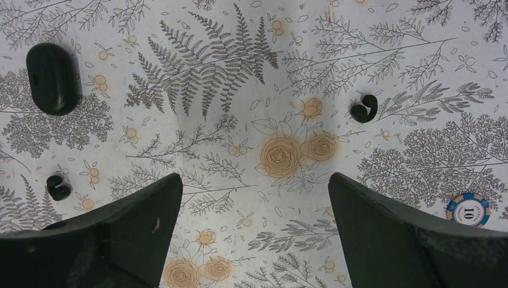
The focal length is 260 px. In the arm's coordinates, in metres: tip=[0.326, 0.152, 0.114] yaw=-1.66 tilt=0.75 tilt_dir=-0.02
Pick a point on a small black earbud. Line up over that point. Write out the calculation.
Small black earbud: at (360, 115)
Spot straight below the gripper: (263, 150)
Error right in the picture: about 0.090 m
Error up in the picture: about 0.035 m
Picture right, in the arm's axes = (cos(yaw), sin(yaw)) = (cos(-1.66), sin(-1.66)) = (-0.089, -0.996)
Picture up, in the arm's axes = (-sin(yaw), cos(yaw)) = (0.996, -0.089)
Move = error right * picture right + error up * picture up = 0.090 * (-0.089, -0.996) + 0.035 * (0.996, -0.089) = (0.027, -0.093) m
Goal = tip + move = (0.326, 0.152) + (0.027, -0.093) = (0.353, 0.059) m
Length of the move = sqrt(0.027^2 + (-0.093)^2) = 0.097 m
Already lined up (within 0.02 m)? 0.097 >= 0.02, so no
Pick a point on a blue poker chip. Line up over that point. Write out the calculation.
Blue poker chip: at (468, 209)
Spot straight below the gripper: (263, 150)
Error right in the picture: about 0.204 m
Error up in the picture: about -0.059 m
Picture right, in the arm's axes = (cos(yaw), sin(yaw)) = (cos(-1.66), sin(-1.66)) = (-0.089, -0.996)
Picture up, in the arm's axes = (-sin(yaw), cos(yaw)) = (0.996, -0.089)
Move = error right * picture right + error up * picture up = 0.204 * (-0.089, -0.996) + (-0.059) * (0.996, -0.089) = (-0.077, -0.198) m
Goal = tip + move = (0.326, 0.152) + (-0.077, -0.198) = (0.249, -0.046) m
Length of the move = sqrt((-0.077)^2 + (-0.198)^2) = 0.212 m
Already lined up (within 0.02 m)? 0.212 >= 0.02, so no
